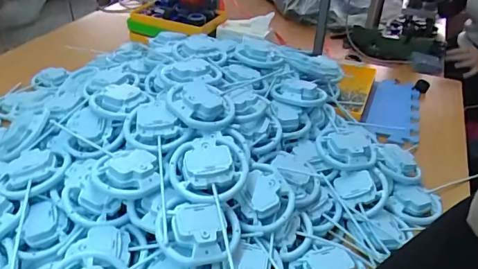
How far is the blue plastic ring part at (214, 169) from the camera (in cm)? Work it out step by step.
Edges: (169, 166), (249, 166)
Physical size ≈ 10.8 cm
Size in the image = 249 - 169 = 80 px
Focal length ≈ 410 px
Distance = focal length * physical size / size in the image = 410 * 10.8 / 80 = 55.4 cm
